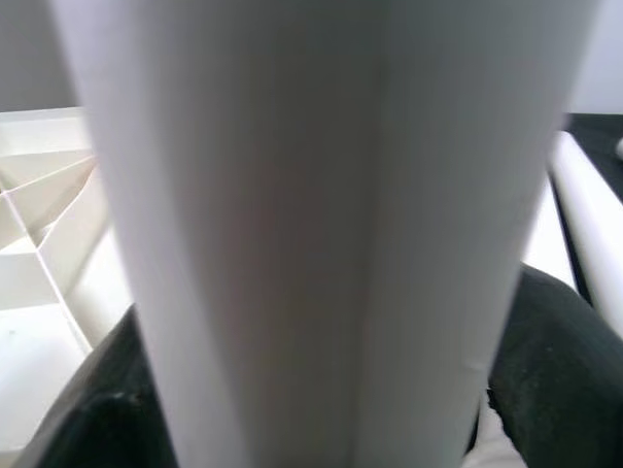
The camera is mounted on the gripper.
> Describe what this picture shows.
A blurry, pale grey object fills the middle of the view between dark gripper fingers, with a white compartmented tray on the left and white surfaces on the right.
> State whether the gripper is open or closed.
Open, with its fingers apart
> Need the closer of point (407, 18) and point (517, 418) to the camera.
point (407, 18)
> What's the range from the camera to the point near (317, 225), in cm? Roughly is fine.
5 centimetres
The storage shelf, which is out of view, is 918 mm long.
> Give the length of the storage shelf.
918 mm
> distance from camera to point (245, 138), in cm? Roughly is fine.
5 centimetres
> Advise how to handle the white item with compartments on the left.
Hold it by its rim and keep it level
